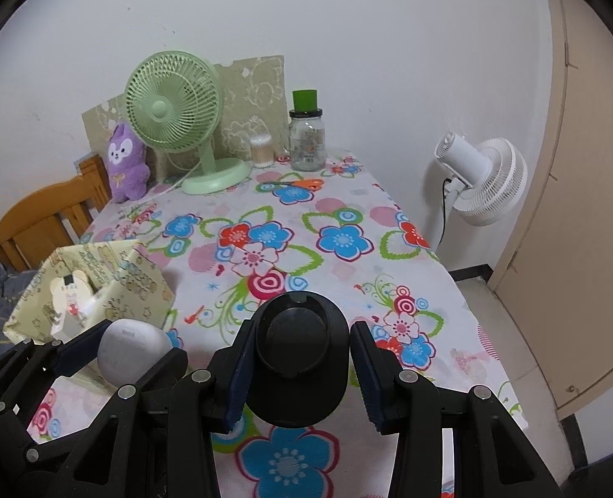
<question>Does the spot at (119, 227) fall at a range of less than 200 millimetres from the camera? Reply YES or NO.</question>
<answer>NO</answer>
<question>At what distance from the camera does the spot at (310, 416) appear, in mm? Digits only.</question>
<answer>94</answer>
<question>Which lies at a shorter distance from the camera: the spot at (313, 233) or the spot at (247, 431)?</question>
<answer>spot at (247, 431)</answer>
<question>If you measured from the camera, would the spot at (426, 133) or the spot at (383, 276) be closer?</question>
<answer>spot at (383, 276)</answer>
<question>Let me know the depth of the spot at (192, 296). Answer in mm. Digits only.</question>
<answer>298</answer>
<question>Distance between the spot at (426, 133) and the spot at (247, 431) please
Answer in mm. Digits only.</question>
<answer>835</answer>
